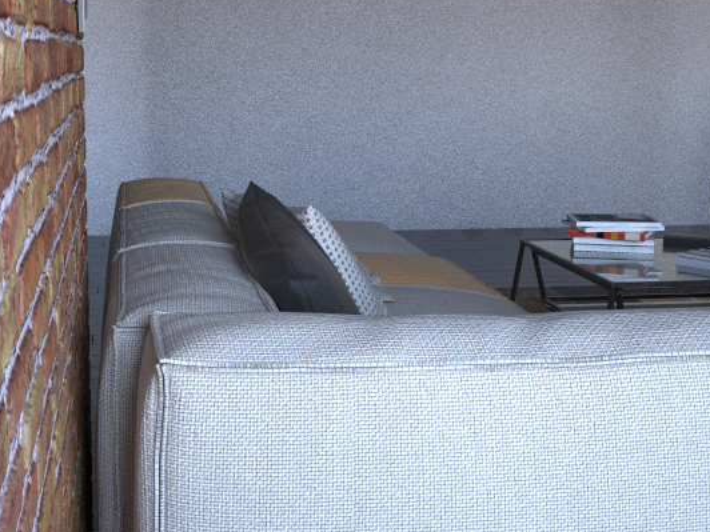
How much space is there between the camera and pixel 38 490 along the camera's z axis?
115cm

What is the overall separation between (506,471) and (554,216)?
5.61 m

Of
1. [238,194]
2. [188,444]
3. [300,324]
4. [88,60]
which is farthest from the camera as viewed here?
[88,60]

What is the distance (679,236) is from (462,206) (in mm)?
3044

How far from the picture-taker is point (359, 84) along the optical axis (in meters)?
6.72

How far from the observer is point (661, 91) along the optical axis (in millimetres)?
7066

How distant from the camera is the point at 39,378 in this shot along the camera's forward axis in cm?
116

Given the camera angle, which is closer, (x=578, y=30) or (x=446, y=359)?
(x=446, y=359)

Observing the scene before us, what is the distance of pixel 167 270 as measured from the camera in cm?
213

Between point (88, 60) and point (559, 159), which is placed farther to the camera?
point (559, 159)

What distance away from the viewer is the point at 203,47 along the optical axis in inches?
256

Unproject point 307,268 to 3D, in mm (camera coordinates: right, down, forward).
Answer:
(-83, 4, 2066)

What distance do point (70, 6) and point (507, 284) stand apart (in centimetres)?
369

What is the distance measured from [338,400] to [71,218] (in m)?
0.57

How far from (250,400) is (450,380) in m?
0.27

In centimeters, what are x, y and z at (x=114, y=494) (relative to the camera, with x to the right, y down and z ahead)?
(-37, 35, 184)

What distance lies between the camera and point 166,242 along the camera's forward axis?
245 centimetres

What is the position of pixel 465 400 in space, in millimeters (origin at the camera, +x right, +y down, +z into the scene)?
(144, 177, 1586)

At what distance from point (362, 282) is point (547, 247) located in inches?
59.1

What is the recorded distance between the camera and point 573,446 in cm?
160

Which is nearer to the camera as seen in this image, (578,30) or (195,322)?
(195,322)

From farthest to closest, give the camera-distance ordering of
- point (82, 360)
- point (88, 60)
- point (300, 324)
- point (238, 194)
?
point (88, 60), point (238, 194), point (82, 360), point (300, 324)

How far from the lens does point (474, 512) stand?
1576 millimetres
